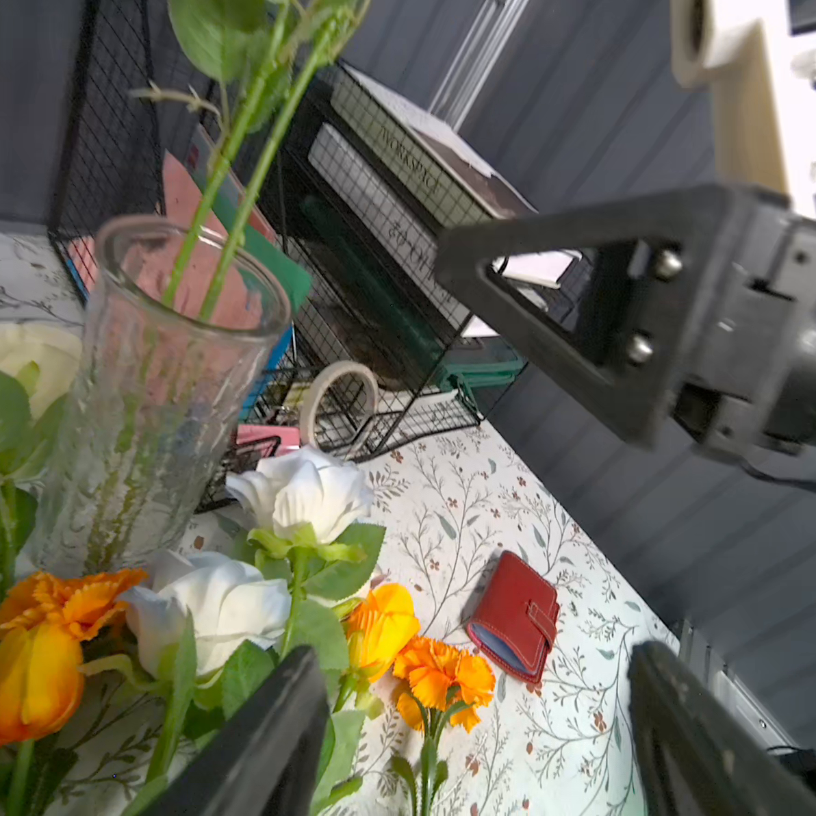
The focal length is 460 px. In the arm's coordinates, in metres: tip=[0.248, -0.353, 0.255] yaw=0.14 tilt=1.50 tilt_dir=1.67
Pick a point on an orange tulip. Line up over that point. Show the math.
Orange tulip: pixel (30, 677)
Spot straight below the gripper: below the picture
Gap right in the picture ≈ -0.103 m
Gap up in the picture ≈ 0.050 m
Picture right, in the arm's axes = (cos(yaw), sin(yaw)) = (cos(0.14), sin(0.14)) = (0.990, 0.140)
Picture up, in the arm's axes = (-sin(yaw), cos(yaw)) = (-0.140, 0.990)
Move = gap right * picture right + gap up * picture up = -0.103 * (0.990, 0.140) + 0.050 * (-0.140, 0.990) = (-0.109, 0.035) m
Target = tip + move = (0.248, -0.353) + (-0.109, 0.035) = (0.139, -0.318) m
Length of the move = sqrt((-0.109)^2 + 0.035^2) = 0.114 m
Lined up already (within 0.02 m)? 0.114 >= 0.02, so no
